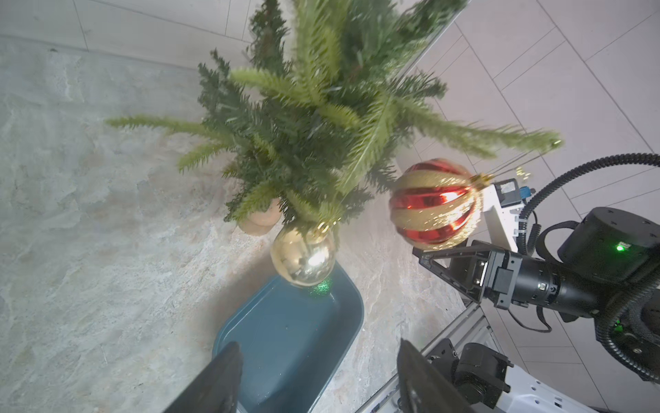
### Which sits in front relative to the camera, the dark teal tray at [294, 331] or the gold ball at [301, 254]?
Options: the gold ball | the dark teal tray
the gold ball

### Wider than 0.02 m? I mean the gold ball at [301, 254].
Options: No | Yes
Yes

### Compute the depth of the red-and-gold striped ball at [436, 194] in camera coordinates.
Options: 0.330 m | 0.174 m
0.174 m

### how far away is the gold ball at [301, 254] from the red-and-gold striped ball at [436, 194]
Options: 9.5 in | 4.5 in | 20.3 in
4.5 in

